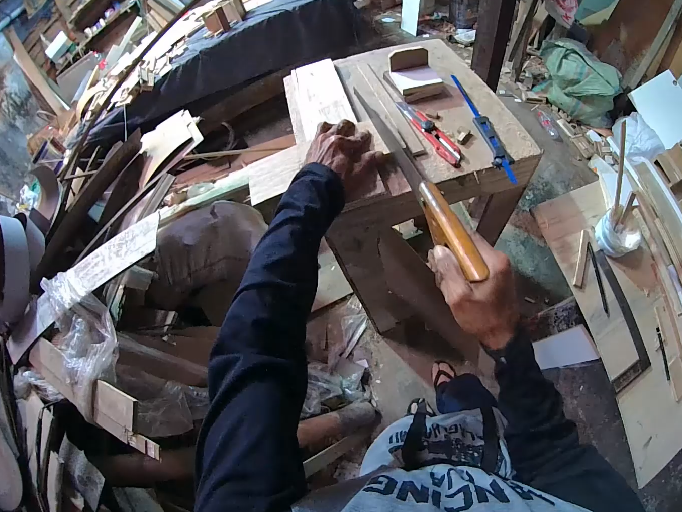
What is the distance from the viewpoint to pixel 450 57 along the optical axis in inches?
22.25

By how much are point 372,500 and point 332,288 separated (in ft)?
3.960

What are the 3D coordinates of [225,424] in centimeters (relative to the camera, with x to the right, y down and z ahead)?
(-10.5, 14.3, 22.5)

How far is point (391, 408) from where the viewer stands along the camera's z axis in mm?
1193

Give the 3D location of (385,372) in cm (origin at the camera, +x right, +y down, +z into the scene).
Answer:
(18.0, 50.9, 127.0)

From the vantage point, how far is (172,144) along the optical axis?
92.3 centimetres

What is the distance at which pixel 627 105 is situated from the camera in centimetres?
129.0

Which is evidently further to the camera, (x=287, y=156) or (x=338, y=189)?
(x=287, y=156)

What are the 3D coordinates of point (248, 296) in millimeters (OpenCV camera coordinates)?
(-98, 42, 314)

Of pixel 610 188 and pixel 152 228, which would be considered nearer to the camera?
pixel 610 188

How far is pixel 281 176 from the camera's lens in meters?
0.467

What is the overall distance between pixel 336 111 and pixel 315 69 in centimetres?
17.3

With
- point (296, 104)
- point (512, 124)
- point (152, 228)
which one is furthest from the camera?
point (152, 228)

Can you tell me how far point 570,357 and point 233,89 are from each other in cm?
224.1

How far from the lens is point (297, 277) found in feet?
1.159

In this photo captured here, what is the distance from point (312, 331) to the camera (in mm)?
1397

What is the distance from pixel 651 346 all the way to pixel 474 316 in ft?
1.499

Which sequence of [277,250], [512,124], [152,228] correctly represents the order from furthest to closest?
[152,228] > [512,124] > [277,250]

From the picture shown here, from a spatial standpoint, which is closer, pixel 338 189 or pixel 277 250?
pixel 277 250

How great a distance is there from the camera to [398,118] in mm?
498

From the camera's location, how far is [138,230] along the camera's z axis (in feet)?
2.105

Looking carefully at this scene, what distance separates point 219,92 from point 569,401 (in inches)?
101.82

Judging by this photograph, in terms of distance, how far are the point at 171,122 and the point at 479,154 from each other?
117.3 centimetres
